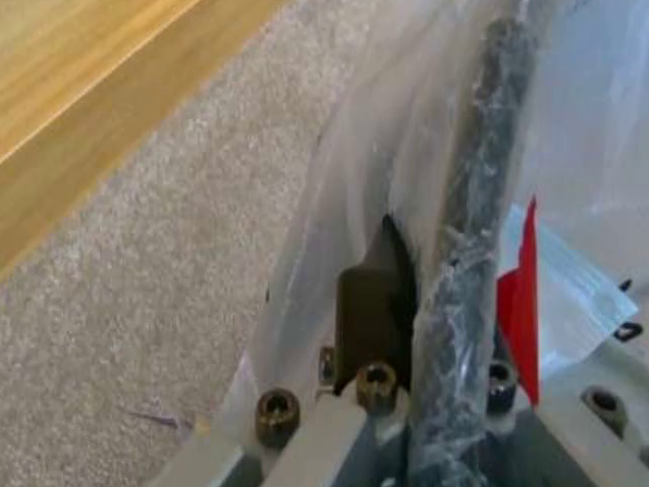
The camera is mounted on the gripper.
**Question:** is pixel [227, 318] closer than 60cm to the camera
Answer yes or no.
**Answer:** Yes.

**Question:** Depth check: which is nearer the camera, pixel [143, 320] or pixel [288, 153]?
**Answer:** Pixel [143, 320].

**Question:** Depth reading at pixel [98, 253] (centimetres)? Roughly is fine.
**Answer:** ~44cm.

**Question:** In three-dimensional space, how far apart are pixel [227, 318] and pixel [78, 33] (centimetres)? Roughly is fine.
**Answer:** ~21cm.

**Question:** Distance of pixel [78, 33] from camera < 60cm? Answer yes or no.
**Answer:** Yes.

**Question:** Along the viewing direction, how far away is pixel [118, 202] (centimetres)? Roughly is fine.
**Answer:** ~47cm.

